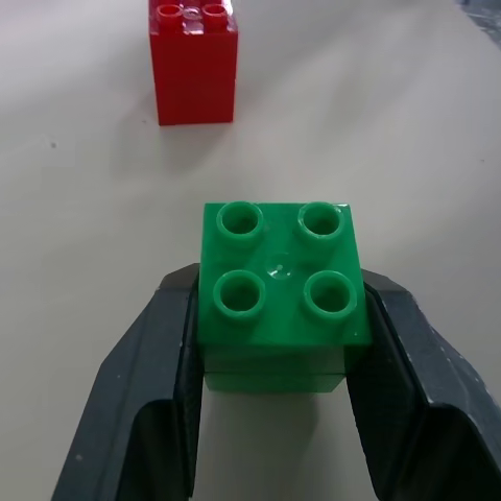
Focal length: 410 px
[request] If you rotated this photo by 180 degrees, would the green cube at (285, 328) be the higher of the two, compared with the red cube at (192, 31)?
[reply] yes
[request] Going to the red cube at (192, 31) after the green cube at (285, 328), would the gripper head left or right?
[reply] left
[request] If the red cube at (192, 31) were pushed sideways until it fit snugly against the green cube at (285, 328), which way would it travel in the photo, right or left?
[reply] right
